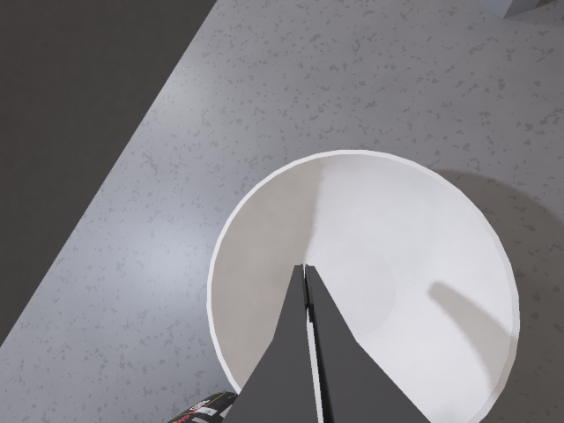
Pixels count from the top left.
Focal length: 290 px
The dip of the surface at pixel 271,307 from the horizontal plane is 36°.
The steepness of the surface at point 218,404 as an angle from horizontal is 87°.
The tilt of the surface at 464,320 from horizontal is 57°.
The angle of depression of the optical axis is 70°.
